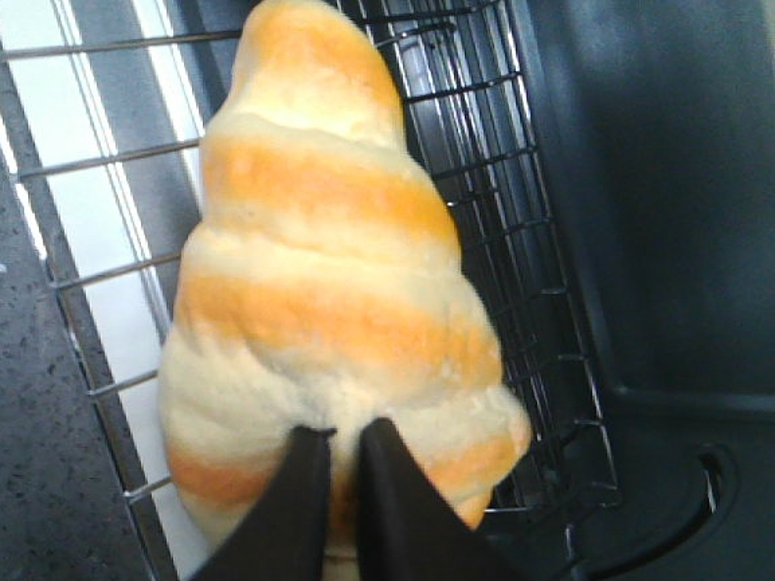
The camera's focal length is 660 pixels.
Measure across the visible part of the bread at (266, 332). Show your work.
Real size: about 6.5 cm
Opposite edges: (158, 374), (461, 259)
Size in the image = sqrt((461 - 158)^2 + (374 - 259)^2) = 324 px
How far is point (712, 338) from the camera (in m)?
0.316
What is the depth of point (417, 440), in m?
0.119
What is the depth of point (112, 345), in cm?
17.3
